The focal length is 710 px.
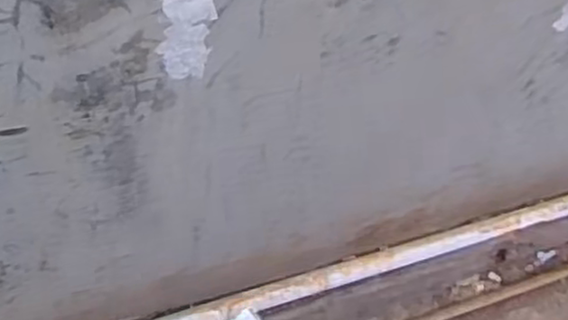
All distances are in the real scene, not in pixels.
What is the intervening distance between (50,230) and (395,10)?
0.50 m

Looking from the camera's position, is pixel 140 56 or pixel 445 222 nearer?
pixel 140 56

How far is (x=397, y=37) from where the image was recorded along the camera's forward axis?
0.78 metres

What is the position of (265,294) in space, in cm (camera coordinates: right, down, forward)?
(-4.2, 28.3, 149.5)

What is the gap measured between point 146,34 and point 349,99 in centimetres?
33.2

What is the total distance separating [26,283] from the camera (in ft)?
3.36

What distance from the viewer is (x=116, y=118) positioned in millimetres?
714

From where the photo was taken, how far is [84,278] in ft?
3.56

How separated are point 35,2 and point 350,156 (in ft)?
1.95

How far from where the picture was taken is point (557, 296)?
164.9 cm

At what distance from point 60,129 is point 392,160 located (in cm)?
57.4

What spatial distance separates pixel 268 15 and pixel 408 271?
1.03m

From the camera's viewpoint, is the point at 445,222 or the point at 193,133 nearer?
the point at 193,133

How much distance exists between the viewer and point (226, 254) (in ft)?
4.08

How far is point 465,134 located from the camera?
1.14 m

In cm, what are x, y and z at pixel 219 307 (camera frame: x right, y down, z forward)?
(-13.5, 30.7, 146.3)

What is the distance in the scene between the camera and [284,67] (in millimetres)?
745

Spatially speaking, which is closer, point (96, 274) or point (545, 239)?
point (96, 274)

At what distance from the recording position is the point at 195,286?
4.468 ft

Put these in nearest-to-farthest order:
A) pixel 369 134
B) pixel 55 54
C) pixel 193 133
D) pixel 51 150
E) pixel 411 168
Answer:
pixel 55 54 → pixel 51 150 → pixel 193 133 → pixel 369 134 → pixel 411 168

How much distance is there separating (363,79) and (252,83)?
146mm

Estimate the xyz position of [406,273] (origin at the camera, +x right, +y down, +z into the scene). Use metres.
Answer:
(0.259, 0.245, 1.574)

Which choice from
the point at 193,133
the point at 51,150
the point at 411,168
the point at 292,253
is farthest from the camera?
the point at 292,253
